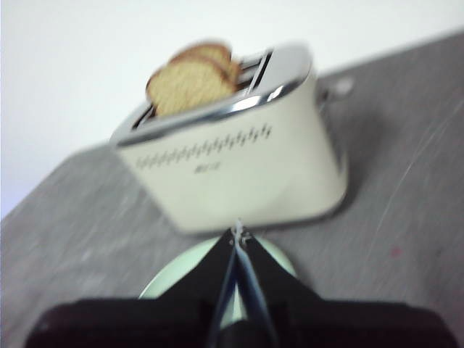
Question: Say whether the toaster located at (x=239, y=163) is less than 300 mm from the pincer tips. Return a boolean.
Answer: True

